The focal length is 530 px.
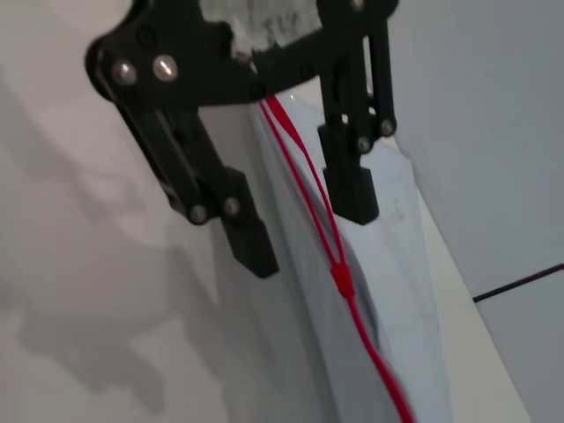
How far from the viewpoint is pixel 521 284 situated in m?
0.402

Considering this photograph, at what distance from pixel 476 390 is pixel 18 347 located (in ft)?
0.986

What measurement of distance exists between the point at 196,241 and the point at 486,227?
24.2 centimetres

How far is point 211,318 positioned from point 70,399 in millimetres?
74

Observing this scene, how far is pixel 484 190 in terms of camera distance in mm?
414

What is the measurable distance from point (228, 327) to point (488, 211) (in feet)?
0.783

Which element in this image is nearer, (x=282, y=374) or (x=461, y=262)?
(x=282, y=374)

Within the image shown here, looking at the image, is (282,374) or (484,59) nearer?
(282,374)

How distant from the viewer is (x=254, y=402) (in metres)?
0.264

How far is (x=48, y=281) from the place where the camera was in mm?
229

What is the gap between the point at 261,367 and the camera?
27.4 centimetres

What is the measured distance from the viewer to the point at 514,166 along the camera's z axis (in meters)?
0.396

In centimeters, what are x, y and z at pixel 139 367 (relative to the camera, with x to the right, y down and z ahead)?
(-6.6, 6.9, 23.9)

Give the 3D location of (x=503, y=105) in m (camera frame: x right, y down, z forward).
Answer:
(0.159, -0.079, 0.397)

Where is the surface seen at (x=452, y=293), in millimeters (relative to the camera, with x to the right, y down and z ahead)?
(127, 62, 414)

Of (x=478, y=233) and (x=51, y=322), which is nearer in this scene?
(x=51, y=322)

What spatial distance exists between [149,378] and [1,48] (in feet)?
0.557

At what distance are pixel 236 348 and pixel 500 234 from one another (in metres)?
0.238

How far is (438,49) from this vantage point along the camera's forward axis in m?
0.430

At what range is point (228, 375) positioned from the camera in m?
0.262

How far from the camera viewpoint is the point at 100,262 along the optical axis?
0.249 meters
